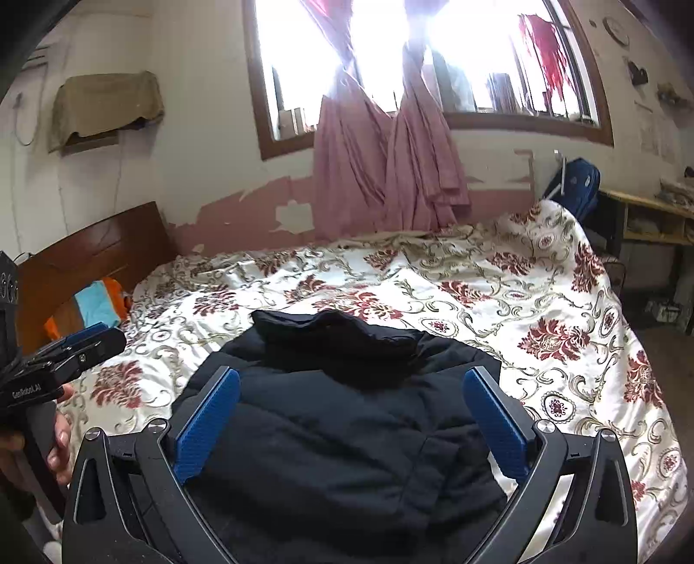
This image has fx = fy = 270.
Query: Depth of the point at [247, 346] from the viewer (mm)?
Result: The camera is 453 mm from the point at [247, 346].
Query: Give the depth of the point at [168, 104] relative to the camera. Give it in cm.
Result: It's 107.5 cm away.
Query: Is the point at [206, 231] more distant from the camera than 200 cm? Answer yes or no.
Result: no
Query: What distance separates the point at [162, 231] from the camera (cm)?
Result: Roughly 140.8 cm.
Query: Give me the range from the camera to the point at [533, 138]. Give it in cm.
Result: Its depth is about 79.9 cm.
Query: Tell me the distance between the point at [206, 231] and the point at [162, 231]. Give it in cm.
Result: The distance is about 36.3 cm.
